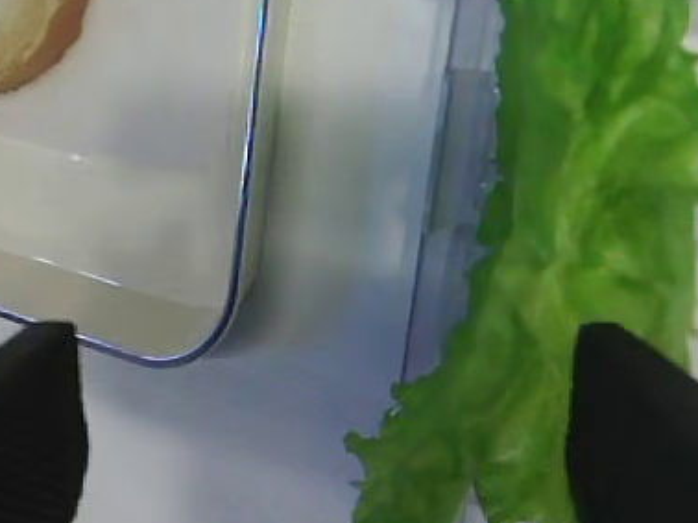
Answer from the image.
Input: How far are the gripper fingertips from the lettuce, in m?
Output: about 0.052 meters
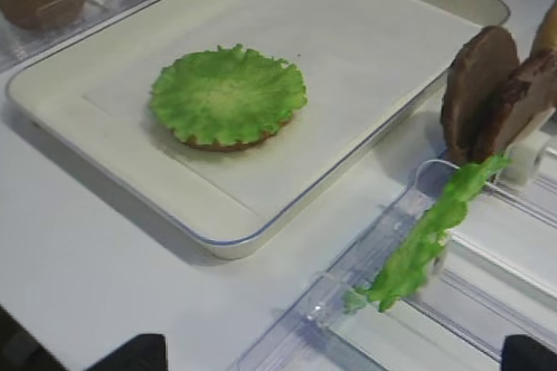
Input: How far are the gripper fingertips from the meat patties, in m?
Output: about 0.256 meters
